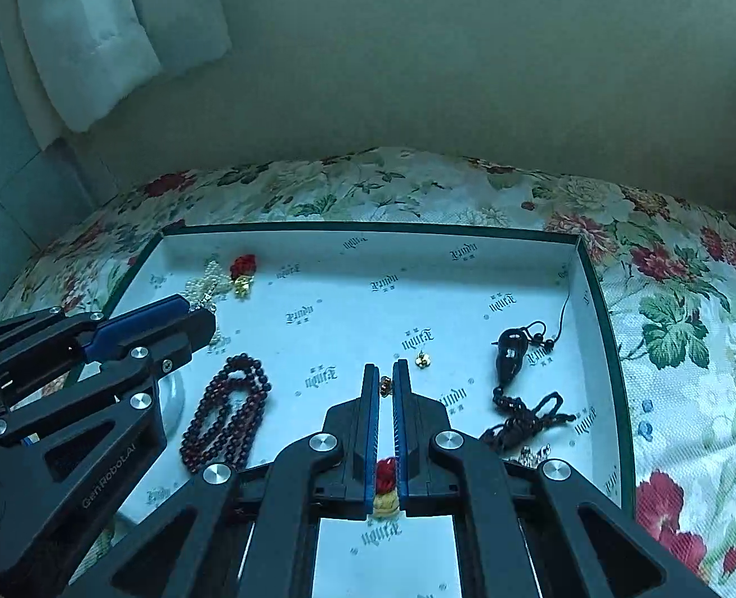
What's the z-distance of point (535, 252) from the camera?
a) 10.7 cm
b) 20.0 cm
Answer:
b) 20.0 cm
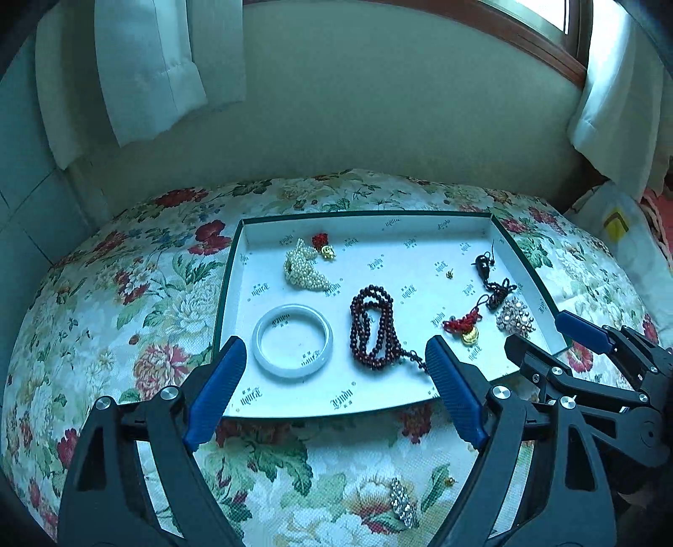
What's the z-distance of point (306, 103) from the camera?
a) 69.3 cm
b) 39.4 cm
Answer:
b) 39.4 cm
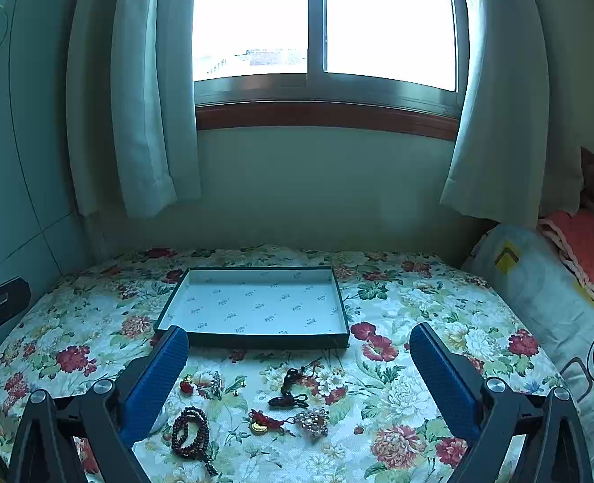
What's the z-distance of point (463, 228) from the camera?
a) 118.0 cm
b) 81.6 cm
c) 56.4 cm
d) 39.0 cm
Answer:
b) 81.6 cm
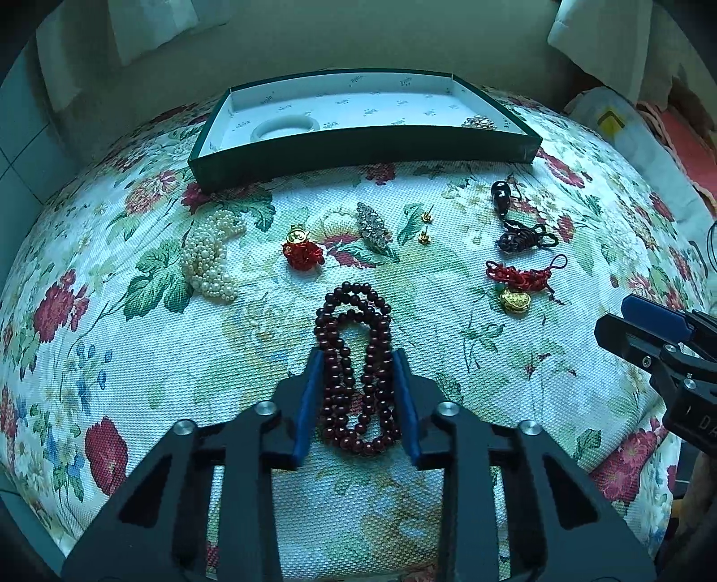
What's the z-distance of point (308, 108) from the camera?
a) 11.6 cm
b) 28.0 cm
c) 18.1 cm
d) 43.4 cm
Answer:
b) 28.0 cm
